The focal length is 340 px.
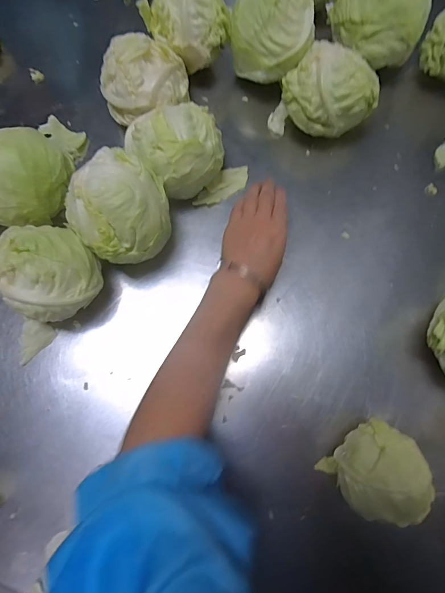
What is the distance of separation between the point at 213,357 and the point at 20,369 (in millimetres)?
267

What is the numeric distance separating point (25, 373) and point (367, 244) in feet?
1.555

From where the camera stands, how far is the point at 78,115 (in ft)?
1.693

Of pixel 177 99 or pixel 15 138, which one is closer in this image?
pixel 15 138

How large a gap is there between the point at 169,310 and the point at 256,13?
0.394 m

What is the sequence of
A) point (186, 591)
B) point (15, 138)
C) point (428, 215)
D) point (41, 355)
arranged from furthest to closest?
1. point (428, 215)
2. point (41, 355)
3. point (15, 138)
4. point (186, 591)

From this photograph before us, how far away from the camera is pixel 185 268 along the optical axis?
462 millimetres

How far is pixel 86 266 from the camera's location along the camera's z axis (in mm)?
382

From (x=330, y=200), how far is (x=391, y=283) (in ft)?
0.473

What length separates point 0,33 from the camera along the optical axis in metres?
0.541

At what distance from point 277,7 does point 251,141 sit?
0.157m

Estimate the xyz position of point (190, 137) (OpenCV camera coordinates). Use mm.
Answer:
(-37, -184, 392)

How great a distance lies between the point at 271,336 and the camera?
0.437 meters

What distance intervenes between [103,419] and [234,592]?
0.264 m

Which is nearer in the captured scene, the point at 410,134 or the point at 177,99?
the point at 177,99

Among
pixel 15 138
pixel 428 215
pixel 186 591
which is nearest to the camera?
pixel 186 591

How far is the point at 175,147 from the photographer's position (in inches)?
15.15

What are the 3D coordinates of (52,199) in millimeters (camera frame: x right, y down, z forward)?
(-206, -117, 410)

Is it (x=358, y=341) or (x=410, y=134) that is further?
(x=410, y=134)

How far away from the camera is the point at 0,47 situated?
53.7cm

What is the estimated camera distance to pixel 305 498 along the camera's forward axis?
0.387 meters

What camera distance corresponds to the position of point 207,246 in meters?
0.466

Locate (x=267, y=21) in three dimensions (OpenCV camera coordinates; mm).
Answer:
(57, -349, 429)
